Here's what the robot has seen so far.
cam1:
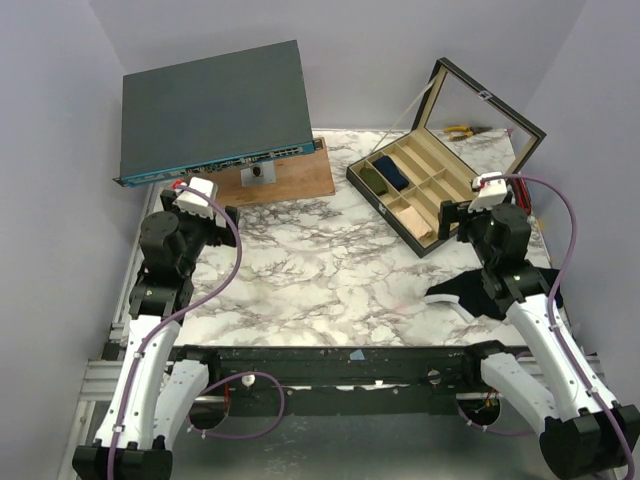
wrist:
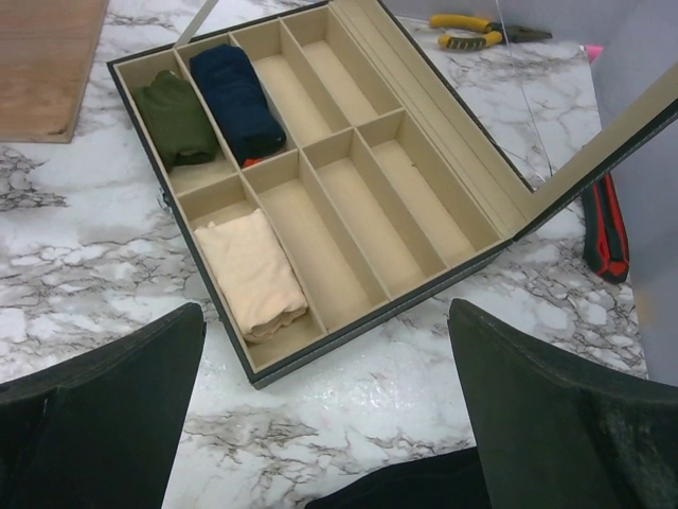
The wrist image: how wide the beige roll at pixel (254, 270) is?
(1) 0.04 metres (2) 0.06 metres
(2) 0.06 metres

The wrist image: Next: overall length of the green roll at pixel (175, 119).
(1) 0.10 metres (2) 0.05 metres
(1) 0.10 metres

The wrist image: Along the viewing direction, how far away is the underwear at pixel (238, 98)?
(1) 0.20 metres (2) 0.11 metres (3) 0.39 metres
(3) 0.39 metres

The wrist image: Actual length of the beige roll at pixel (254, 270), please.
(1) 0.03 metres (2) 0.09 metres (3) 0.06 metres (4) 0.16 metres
(2) 0.09 metres

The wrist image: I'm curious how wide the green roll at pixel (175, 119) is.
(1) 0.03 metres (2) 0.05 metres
(2) 0.05 metres

